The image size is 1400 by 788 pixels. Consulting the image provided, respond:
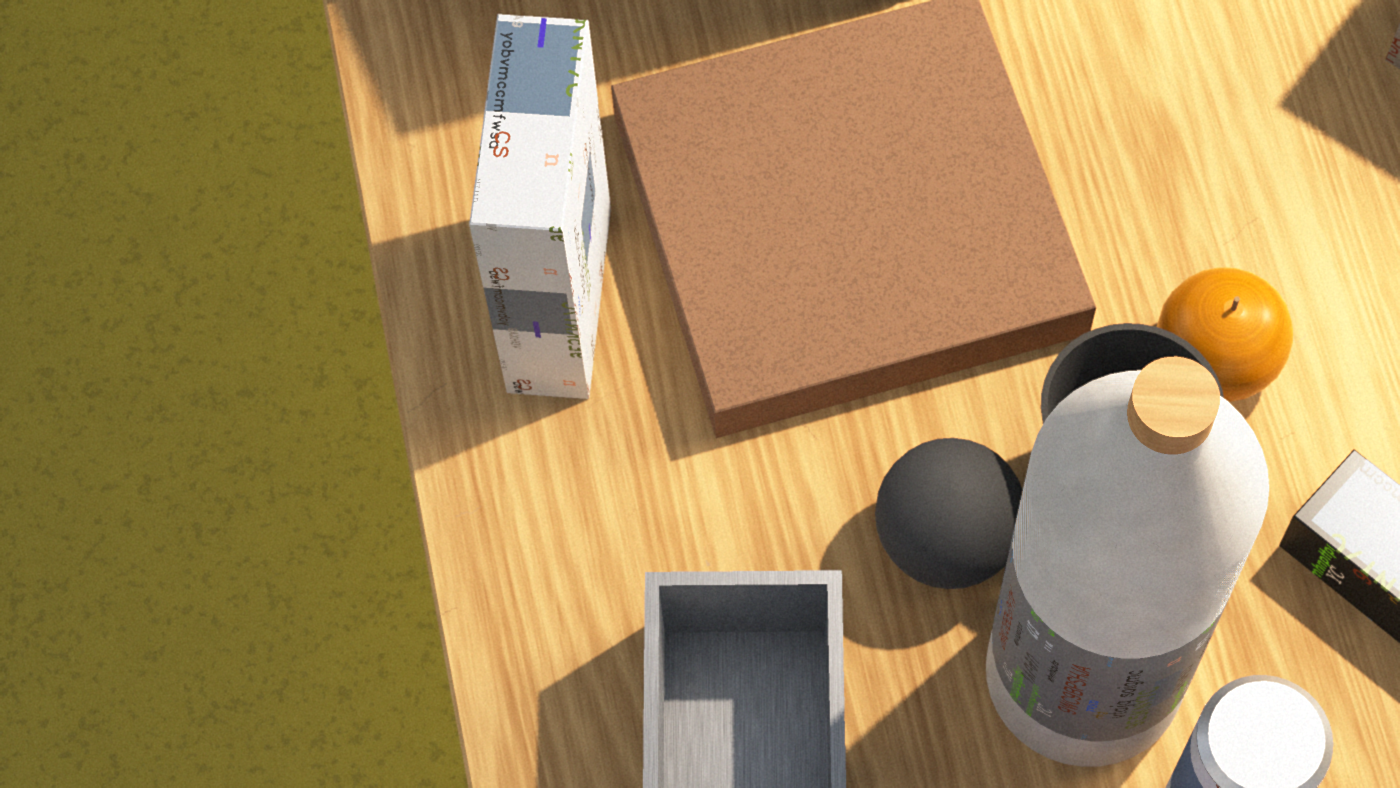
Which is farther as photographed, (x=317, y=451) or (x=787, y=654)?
(x=317, y=451)

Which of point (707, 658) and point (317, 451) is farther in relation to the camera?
point (317, 451)

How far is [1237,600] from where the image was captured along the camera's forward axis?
1.266 m

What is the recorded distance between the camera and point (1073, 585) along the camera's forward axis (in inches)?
41.17

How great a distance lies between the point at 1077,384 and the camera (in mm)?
1252

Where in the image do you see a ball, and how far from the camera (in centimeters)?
(948, 512), 121.7 centimeters

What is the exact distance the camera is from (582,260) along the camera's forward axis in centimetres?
123.7

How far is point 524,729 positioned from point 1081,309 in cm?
31.5

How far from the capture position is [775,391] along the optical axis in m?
1.277

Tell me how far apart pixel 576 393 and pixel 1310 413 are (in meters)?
0.338

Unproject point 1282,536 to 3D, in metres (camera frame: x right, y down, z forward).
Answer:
(0.263, 0.064, 1.277)

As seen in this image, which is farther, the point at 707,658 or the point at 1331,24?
the point at 1331,24

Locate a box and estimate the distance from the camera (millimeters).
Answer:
(850, 213), 1311 millimeters

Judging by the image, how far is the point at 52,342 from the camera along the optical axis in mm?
2259

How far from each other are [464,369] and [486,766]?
19.1cm

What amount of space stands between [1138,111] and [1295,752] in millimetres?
382

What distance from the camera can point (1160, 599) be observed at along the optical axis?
40.58 inches

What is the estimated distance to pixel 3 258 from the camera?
2289mm

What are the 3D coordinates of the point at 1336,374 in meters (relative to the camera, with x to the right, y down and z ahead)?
(0.294, -0.009, 1.308)
